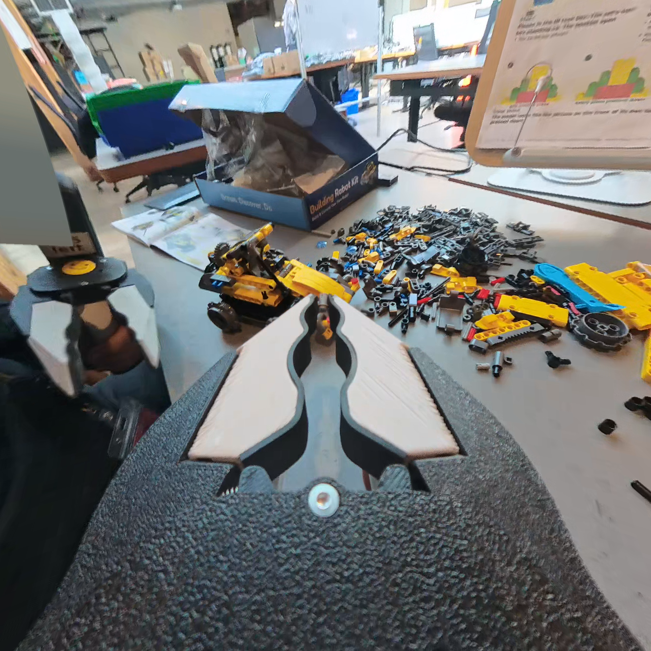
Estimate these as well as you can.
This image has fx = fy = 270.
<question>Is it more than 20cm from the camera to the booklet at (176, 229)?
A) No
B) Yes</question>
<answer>B)</answer>
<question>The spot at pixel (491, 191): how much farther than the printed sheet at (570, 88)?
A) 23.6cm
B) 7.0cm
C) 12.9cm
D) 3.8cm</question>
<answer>C)</answer>
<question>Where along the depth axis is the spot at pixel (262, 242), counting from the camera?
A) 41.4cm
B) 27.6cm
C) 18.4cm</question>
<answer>B)</answer>
